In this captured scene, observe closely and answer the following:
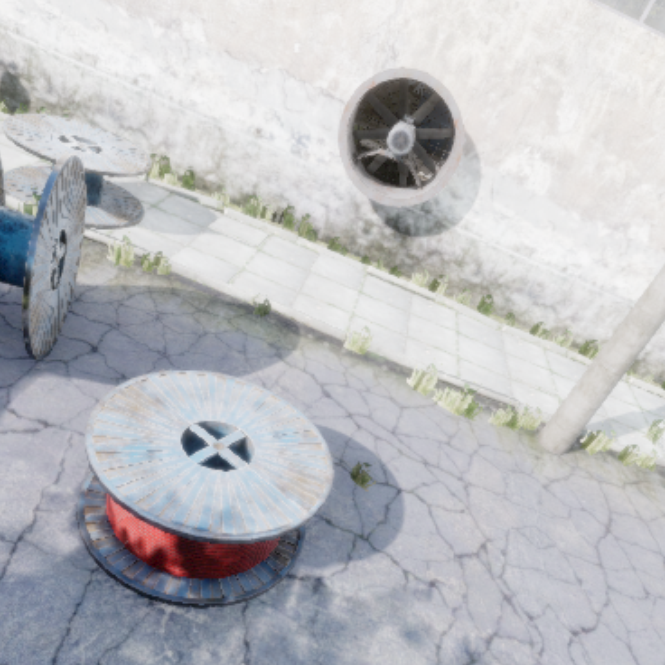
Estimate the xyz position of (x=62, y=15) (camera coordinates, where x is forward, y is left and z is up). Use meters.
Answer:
(11.70, 4.77, 5.48)

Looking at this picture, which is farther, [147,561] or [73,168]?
[73,168]

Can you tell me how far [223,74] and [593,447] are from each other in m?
9.28

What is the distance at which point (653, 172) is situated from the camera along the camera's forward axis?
10965 millimetres

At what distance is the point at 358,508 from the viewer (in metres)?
6.09

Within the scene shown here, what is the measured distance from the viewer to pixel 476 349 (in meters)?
10.7

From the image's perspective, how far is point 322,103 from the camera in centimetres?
1151

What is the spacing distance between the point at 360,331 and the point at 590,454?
166 inches

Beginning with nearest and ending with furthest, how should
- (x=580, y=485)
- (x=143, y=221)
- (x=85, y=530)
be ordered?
(x=85, y=530) < (x=580, y=485) < (x=143, y=221)

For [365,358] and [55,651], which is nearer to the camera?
[55,651]

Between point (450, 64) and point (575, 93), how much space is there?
2228 millimetres

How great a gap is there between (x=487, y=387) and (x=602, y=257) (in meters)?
4.28

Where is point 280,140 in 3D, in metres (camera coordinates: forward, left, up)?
(11.91, 0.94, 3.54)

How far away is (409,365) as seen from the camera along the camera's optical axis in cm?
920

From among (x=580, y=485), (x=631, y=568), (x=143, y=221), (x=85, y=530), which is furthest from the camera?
(x=143, y=221)

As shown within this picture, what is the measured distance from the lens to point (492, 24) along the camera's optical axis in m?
10.5

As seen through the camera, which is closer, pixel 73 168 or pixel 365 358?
pixel 73 168

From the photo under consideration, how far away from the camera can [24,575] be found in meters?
4.29

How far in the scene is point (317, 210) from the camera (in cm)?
1234

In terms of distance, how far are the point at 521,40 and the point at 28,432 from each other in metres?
9.77

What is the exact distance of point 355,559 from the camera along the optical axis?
5.45 metres

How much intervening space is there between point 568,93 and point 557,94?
18 cm

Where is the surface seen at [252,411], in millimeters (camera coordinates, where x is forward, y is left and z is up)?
(5513, 758, -786)
